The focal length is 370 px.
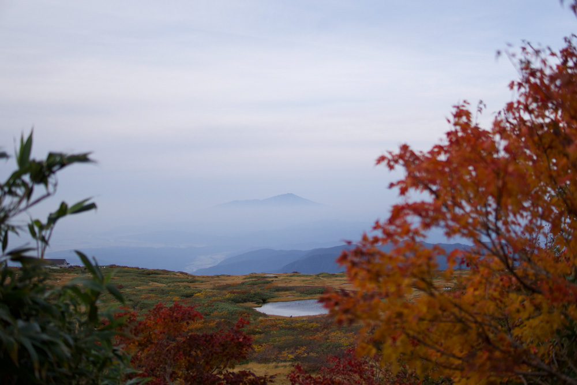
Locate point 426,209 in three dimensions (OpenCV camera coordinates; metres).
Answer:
(1.11, 0.14, 3.02)

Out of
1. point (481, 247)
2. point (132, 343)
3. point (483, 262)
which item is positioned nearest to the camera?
point (481, 247)

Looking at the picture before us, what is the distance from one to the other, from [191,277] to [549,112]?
41314mm

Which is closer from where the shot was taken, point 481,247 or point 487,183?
point 487,183

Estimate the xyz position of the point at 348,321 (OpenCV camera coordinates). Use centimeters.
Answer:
(44, 95, 274)

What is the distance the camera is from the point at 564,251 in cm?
477

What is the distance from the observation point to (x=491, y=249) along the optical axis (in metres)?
3.15

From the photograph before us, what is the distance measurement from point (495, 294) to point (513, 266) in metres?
0.34

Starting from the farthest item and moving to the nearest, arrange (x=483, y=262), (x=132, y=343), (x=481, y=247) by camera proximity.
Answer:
(x=132, y=343), (x=483, y=262), (x=481, y=247)

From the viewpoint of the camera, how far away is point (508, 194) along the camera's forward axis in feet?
8.67

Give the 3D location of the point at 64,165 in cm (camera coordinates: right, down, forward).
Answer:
(-182, -22, 303)

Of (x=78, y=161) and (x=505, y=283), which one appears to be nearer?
(x=78, y=161)

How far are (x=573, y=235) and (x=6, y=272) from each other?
5007 mm

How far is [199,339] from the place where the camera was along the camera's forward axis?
6.36 meters

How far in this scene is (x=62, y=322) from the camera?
300cm

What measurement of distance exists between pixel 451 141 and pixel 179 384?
7.17 m

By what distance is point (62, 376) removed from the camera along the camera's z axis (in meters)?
2.98

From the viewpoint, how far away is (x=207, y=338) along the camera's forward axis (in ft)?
21.3

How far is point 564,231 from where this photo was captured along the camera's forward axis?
12.5 feet

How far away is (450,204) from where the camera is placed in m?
3.35

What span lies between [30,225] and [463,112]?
4432 mm

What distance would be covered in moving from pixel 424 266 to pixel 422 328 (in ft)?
2.04
